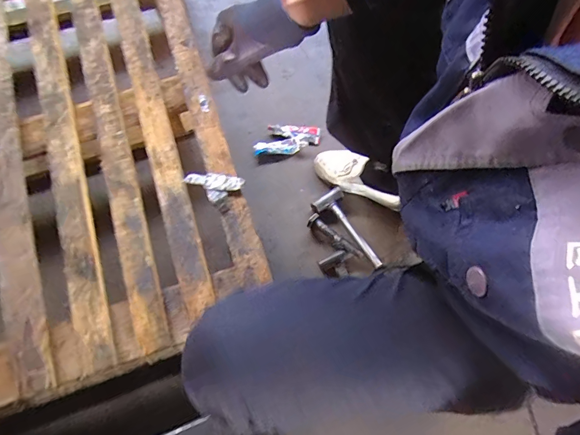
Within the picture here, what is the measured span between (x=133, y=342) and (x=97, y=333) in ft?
0.19

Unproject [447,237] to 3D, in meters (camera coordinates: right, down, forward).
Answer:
(0.102, 0.013, 0.238)

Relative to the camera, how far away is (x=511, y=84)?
164 millimetres

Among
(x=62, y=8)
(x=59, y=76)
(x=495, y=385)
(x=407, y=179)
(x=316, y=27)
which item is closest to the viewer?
(x=407, y=179)

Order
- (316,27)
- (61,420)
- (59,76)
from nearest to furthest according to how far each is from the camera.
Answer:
(316,27), (61,420), (59,76)

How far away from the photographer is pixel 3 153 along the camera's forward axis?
78.1 cm

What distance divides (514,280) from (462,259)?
0.119 ft

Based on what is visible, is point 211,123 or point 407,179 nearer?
point 407,179

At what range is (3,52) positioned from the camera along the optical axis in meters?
0.88

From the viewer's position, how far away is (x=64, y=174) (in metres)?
0.73

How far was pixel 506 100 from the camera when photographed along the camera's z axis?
0.17 metres

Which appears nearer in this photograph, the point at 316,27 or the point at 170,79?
the point at 316,27

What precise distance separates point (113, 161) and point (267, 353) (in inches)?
22.40

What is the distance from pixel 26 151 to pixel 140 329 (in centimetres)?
44.7

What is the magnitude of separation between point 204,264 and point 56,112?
448 millimetres

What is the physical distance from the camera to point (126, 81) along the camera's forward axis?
3.208 ft

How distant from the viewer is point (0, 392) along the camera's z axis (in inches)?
25.09

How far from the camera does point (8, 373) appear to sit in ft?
2.15

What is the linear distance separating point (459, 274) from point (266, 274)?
47.1 cm

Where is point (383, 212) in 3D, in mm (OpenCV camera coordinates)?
(205, -12, 815)

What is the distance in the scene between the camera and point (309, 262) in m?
0.81

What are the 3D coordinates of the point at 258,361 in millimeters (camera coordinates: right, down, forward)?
(-24, 114, 301)
